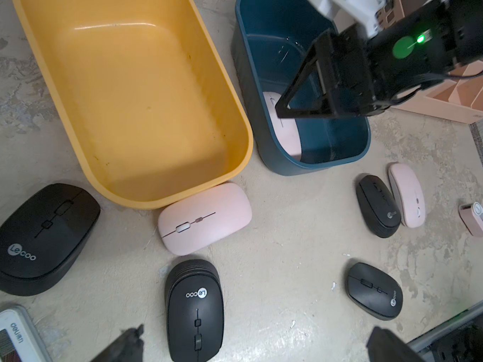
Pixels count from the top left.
Tell me which way the black mouse seen at (37, 243) should move sideways to be centred in the frame.
Right
The black mouse seen at (37, 243) is the destination. Which way should the dark teal plastic bin seen at (277, 28) be pushed: left or right?
Left
Image-space vertical direction needed to move the black mouse seen at (37, 243) onto the dark teal plastic bin seen at (277, 28): up or down?
Up
